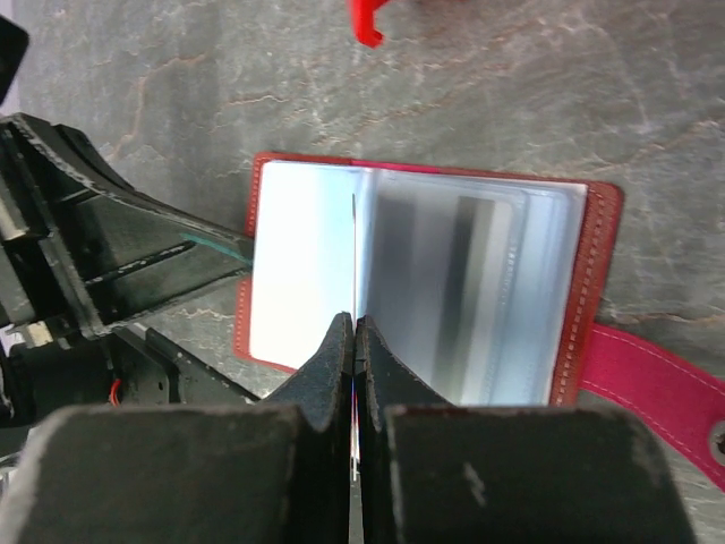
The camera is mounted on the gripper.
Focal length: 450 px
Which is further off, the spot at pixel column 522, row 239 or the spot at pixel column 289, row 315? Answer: The spot at pixel column 289, row 315.
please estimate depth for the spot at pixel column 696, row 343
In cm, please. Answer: ~11.9 centimetres.
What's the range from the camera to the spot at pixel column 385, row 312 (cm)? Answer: ~17.6 centimetres.
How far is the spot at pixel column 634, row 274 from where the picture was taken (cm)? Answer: ~12.7 centimetres.
